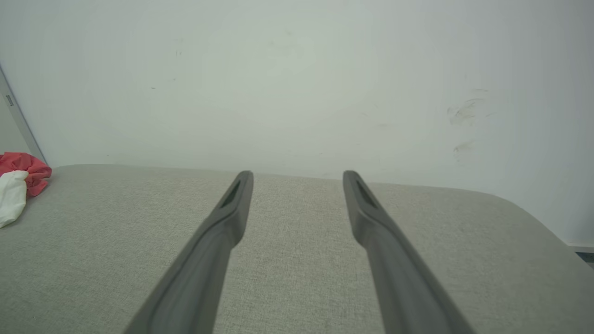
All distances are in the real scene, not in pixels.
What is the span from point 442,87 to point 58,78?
113.6cm

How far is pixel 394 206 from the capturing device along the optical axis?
37.7 cm

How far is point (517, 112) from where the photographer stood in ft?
1.71

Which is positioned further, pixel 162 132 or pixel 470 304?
pixel 162 132

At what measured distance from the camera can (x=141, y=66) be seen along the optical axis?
631 mm

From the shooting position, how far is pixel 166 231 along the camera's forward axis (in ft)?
1.04

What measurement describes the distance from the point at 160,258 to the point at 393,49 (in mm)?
599

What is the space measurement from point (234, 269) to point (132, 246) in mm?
150

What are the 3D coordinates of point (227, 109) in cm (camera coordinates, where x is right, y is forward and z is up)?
(-19.4, 64.3, 15.5)

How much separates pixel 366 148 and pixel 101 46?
0.81m

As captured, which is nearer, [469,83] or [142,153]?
[469,83]

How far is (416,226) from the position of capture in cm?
33.0

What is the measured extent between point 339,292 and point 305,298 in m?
0.04

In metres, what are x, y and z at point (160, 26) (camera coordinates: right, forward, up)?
(-0.355, 0.577, 0.361)

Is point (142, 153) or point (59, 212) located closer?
point (59, 212)

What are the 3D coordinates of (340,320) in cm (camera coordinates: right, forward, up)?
(4.3, 21.0, -14.8)

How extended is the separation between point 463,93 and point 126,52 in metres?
0.90

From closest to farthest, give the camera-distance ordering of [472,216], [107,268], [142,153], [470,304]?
[470,304]
[107,268]
[472,216]
[142,153]

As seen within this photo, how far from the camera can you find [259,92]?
609 millimetres

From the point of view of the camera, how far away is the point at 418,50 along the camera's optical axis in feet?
1.66

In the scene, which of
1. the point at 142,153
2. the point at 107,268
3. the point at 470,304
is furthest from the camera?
the point at 142,153

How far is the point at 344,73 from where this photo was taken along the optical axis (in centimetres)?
55.4

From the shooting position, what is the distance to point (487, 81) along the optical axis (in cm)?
50.7
